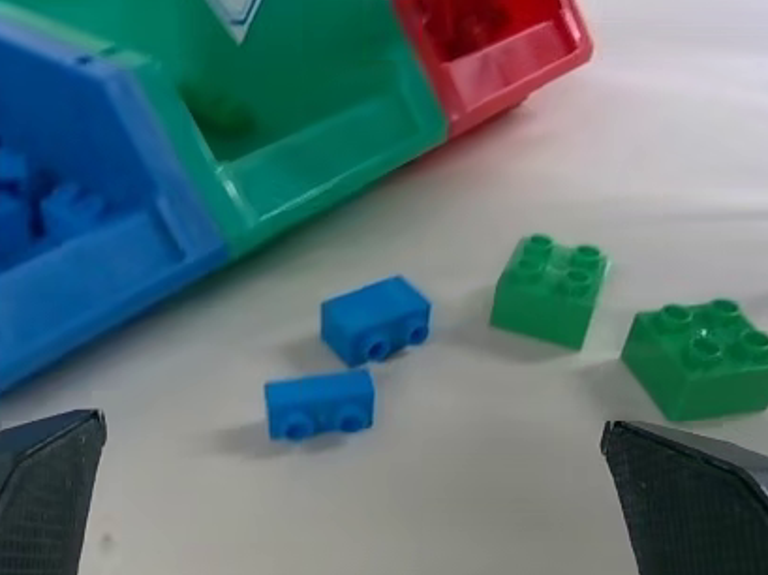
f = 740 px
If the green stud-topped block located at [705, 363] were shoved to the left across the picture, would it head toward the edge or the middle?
The middle.
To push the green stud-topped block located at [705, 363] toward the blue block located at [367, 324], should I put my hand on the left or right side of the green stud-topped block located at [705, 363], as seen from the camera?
Right.
